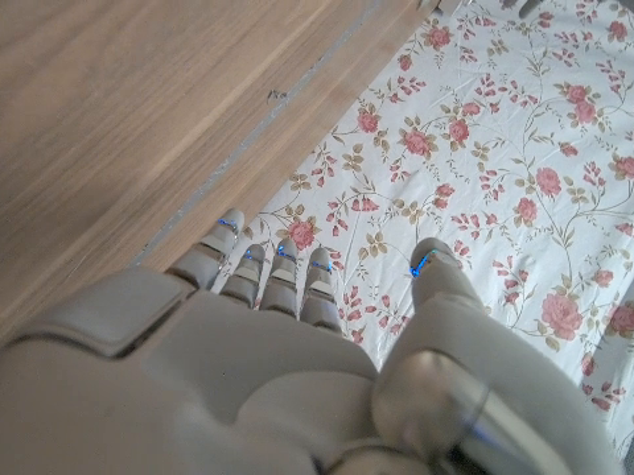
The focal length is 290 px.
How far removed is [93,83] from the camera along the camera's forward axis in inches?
5.14

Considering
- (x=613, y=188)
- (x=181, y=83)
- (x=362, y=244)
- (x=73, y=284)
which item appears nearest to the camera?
(x=181, y=83)

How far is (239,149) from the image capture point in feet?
1.032

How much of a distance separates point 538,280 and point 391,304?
0.326 metres

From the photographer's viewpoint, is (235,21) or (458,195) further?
(458,195)

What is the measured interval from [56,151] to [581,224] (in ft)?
3.005

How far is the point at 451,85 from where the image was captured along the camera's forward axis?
29.27 inches

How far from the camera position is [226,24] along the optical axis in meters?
0.183

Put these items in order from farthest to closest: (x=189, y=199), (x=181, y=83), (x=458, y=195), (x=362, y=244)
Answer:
(x=458, y=195) → (x=362, y=244) → (x=189, y=199) → (x=181, y=83)

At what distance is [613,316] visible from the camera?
694 millimetres

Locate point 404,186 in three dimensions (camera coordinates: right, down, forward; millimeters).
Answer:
(188, -101, 661)

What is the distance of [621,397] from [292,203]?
747mm

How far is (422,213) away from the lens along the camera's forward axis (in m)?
0.654

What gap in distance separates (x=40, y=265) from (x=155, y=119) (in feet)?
0.363

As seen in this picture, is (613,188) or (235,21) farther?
(613,188)

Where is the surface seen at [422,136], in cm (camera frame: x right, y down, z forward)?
(23.5, -21.1, 69.6)

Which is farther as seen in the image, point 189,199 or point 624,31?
point 624,31

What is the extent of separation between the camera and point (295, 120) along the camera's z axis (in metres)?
0.417

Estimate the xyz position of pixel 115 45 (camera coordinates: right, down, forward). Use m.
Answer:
(-0.092, -0.081, 0.130)

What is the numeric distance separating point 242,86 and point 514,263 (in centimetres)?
66.1

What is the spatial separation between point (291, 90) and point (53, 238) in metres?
0.264

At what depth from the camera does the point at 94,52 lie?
123mm

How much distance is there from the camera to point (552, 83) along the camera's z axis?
79.0cm
